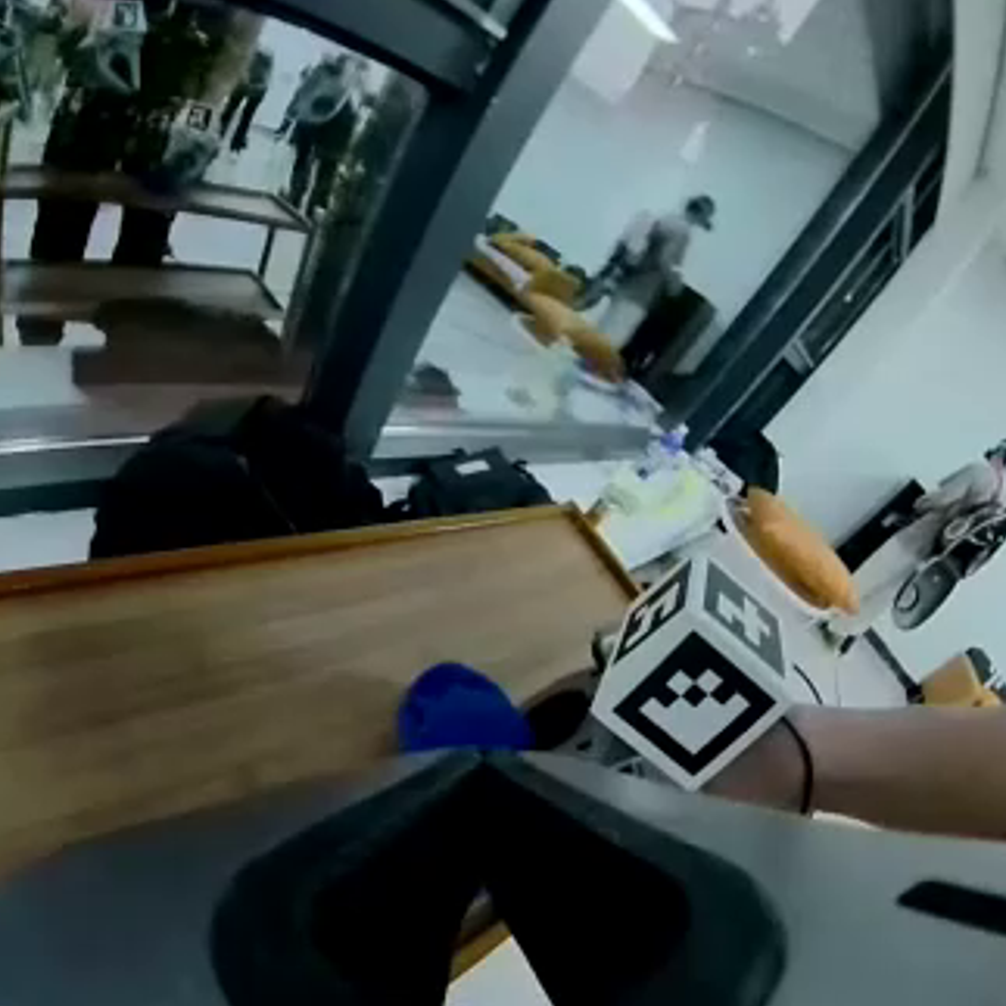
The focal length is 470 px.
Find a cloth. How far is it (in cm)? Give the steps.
Pixel: (462, 711)
Edge pixels: (399, 709), (514, 706)
Span in pixels = sqrt((514 - 399)**2 + (709 - 706)**2) = 115 px
True span ~ 6.9 cm
Depth = focal length * true span / span in pixels = 470 * 6.9 / 115 = 28.2 cm
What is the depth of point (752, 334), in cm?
165.6
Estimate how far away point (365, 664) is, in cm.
31.2
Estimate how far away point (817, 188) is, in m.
1.23
